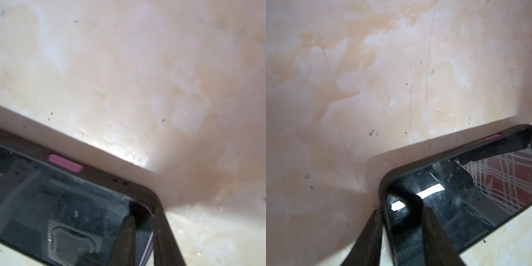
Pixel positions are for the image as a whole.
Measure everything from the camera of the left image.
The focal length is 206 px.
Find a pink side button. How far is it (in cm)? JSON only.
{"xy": [64, 163], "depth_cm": 10.3}
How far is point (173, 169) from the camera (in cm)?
9.5
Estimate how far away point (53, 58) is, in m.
0.09
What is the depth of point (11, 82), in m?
0.10
